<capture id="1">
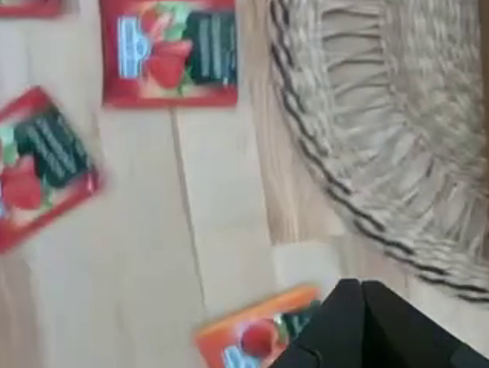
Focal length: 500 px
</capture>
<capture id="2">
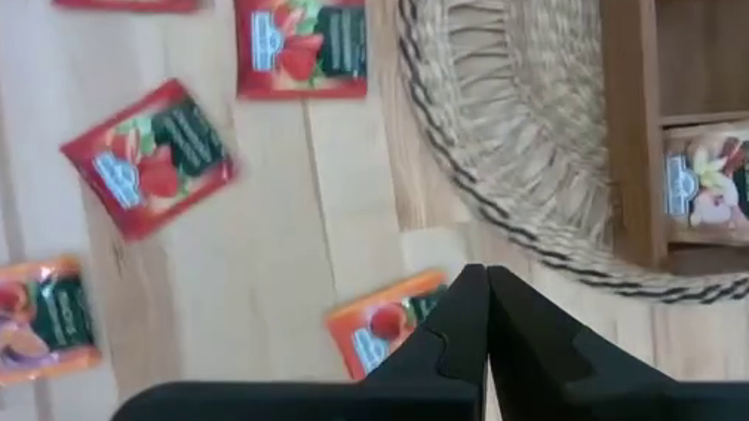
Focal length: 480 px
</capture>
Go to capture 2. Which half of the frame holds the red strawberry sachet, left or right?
left
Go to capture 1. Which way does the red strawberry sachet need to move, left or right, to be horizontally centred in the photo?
right
